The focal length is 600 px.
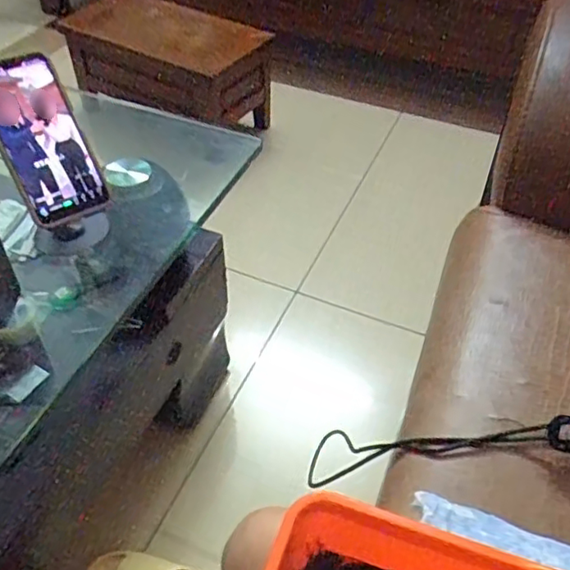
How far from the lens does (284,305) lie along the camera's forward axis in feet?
4.463

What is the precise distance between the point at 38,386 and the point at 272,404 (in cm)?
84.3

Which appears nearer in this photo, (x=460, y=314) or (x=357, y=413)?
(x=460, y=314)

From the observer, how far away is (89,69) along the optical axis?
181.0 cm

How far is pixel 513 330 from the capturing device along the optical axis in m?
0.659

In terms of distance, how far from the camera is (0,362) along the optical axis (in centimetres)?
72.1

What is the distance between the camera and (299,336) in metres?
1.407

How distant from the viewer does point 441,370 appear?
2.094ft

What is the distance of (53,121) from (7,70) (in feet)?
0.214

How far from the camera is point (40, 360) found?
0.743 meters

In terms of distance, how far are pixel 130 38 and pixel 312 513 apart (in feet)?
5.196

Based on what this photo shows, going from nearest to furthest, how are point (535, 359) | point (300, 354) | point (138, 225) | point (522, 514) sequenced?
point (522, 514)
point (535, 359)
point (138, 225)
point (300, 354)

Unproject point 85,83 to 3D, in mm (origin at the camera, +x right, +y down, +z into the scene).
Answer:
(-615, -623, 1824)

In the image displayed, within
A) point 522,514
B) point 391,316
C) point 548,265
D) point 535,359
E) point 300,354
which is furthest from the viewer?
point 300,354

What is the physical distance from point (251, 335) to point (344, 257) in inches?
12.81

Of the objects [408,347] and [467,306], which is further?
[408,347]

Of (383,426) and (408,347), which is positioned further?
(383,426)

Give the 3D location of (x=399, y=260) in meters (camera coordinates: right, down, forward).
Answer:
(0.235, -0.050, 1.212)

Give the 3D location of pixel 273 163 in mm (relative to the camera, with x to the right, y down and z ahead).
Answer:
(-33, -357, 1739)

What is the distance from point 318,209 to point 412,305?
594 millimetres

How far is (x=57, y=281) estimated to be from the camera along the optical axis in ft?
2.716

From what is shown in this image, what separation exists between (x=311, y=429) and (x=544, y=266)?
924 mm

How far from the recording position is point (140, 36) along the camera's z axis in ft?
5.327
